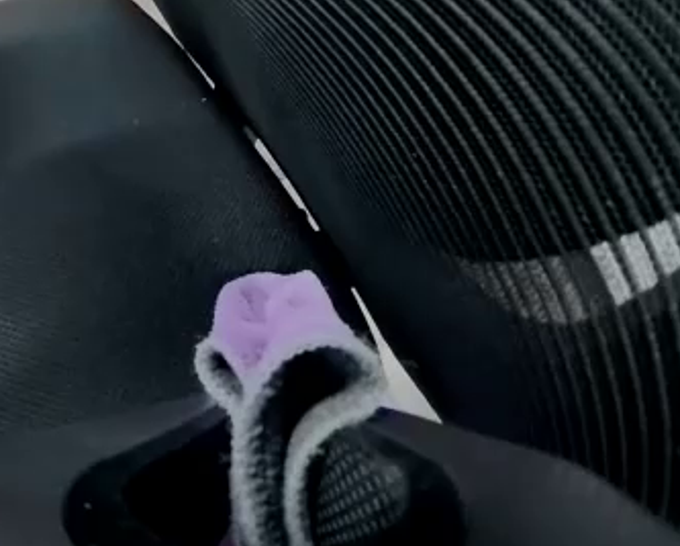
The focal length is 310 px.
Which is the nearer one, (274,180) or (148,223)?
(148,223)

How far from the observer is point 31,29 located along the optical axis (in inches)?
4.86

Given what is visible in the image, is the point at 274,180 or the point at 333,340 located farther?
the point at 274,180

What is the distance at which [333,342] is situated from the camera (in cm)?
8.3

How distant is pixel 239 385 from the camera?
8.7cm

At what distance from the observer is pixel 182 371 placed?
0.382 ft

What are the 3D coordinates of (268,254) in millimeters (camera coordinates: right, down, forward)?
(-37, -9, 159)

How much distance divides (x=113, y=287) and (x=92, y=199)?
0.052 m

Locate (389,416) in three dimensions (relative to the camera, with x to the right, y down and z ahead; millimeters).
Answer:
(14, 40, 86)

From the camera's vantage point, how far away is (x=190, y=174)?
157 millimetres

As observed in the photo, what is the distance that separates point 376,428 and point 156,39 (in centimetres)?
30.1

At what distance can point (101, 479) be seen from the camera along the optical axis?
0.047 metres

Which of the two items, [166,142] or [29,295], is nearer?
[29,295]

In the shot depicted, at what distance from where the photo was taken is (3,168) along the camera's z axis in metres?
0.103

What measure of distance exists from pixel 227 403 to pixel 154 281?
75 millimetres

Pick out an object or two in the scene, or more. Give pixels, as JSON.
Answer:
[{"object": "cloth", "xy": [262, 326]}]

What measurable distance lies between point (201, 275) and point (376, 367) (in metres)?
0.095

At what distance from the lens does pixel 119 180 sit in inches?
5.31
